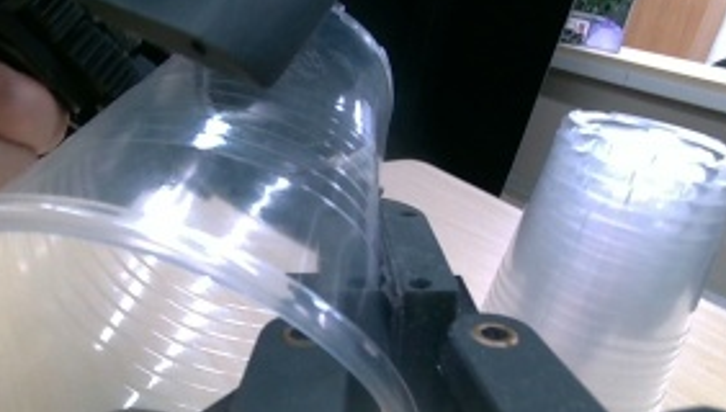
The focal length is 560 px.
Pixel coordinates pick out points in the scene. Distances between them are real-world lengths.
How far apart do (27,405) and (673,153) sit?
177 millimetres

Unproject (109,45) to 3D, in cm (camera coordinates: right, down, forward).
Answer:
(-7.2, -4.6, 15.4)

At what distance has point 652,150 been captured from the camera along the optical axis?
16.2 centimetres

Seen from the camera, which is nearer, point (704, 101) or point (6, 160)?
point (6, 160)

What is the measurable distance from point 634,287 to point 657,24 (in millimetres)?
2937

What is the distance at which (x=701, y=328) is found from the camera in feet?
1.490

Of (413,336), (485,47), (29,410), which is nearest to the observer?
(413,336)

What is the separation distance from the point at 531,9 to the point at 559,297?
1.133 meters

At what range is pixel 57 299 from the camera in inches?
5.43

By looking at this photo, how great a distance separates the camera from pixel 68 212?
6.7 cm

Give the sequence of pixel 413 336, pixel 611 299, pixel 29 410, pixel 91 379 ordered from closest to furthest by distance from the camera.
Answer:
pixel 413 336 < pixel 29 410 < pixel 91 379 < pixel 611 299

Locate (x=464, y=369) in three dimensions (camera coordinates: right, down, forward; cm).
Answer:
(1.2, 1.9, 6.8)

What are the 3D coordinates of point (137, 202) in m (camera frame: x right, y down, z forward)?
(-0.030, 0.000, 0.072)

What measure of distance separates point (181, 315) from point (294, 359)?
4.32 inches

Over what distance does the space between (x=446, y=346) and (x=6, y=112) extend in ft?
0.443

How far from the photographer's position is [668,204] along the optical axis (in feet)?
0.503

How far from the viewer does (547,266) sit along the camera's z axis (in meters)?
0.169

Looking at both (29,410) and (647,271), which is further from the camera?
(647,271)

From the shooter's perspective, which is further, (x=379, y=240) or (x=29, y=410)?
(x=29, y=410)

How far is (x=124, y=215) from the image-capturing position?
0.068 m

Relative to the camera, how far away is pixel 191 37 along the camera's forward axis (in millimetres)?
80

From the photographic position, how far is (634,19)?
272.4cm

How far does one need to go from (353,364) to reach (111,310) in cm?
11.0
